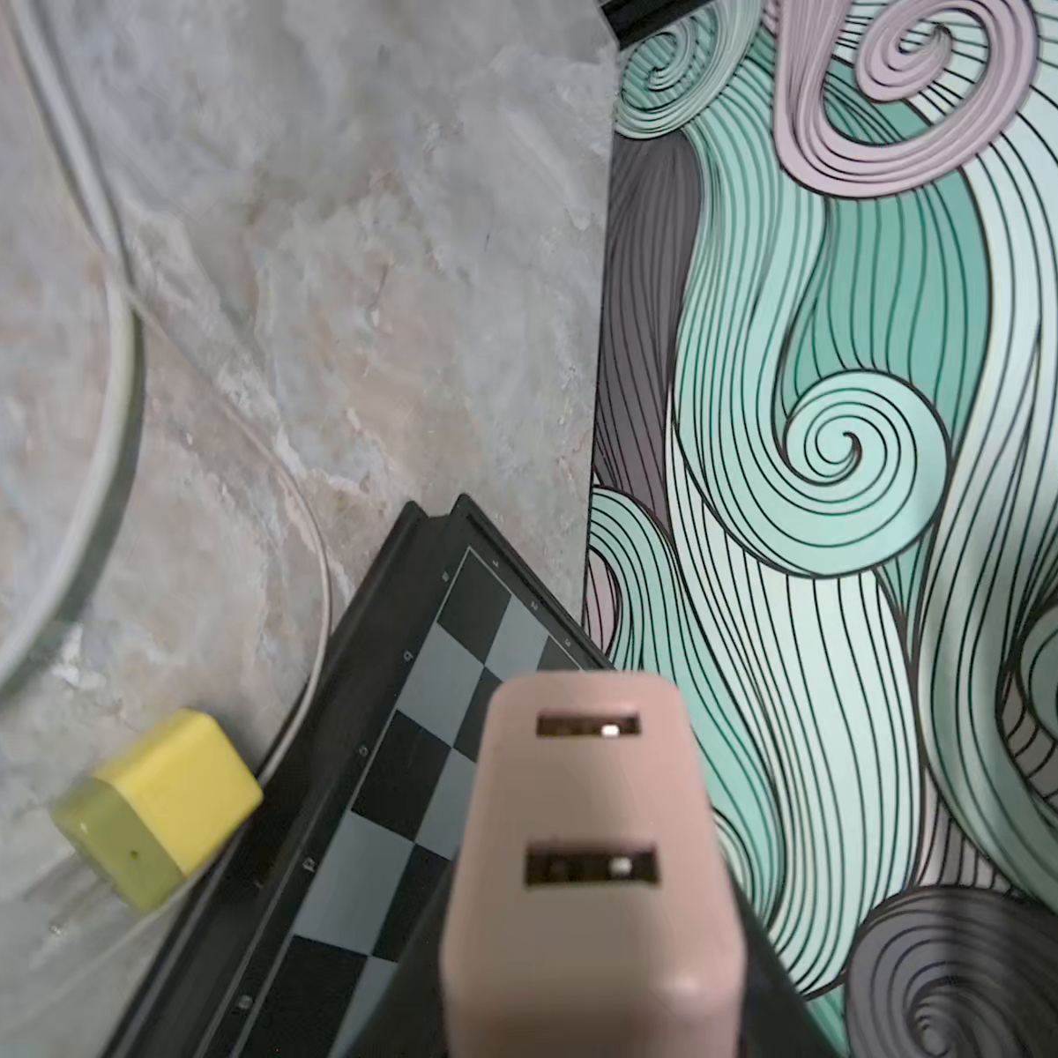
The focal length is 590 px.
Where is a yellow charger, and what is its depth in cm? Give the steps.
Location: (148, 817)
Edge pixels: (119, 755), (210, 857)
Size in the image = sqrt((210 - 119)^2 + (857 - 755)^2) = 137 px
True size: about 4.6 cm
Depth = focal length * true size / size in the image = 590 * 4.6 / 137 = 19.8 cm
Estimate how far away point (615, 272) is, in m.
0.544
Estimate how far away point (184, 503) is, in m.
0.231
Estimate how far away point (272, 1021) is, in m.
0.082
